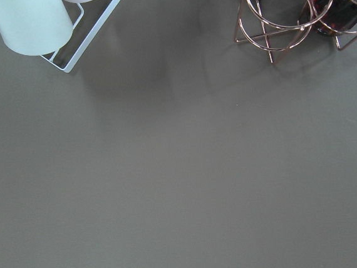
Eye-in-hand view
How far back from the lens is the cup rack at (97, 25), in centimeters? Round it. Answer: 42
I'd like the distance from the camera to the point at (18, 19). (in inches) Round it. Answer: 12
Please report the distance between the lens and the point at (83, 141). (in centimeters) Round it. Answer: 41
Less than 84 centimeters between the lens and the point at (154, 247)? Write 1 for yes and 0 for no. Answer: 1
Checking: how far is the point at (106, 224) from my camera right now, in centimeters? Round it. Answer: 40
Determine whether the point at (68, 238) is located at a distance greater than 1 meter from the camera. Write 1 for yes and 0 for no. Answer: 0
